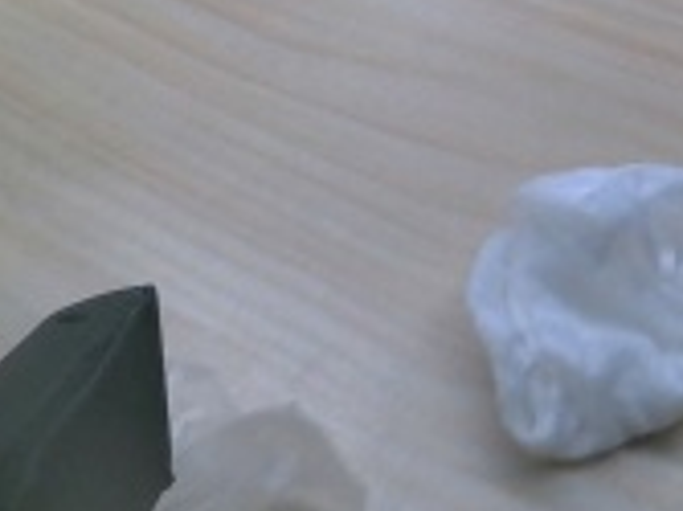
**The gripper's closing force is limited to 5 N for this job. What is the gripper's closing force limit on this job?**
5 N

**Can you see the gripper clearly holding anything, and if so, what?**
Nothing clearly held

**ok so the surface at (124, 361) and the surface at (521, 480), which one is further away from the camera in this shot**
The surface at (521, 480).

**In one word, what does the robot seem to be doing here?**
Picking

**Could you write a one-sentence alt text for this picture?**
A blurry close-up of a pale wood-grain surface with a lumpy whitish object on the right and a dark angular shape at the lower left.

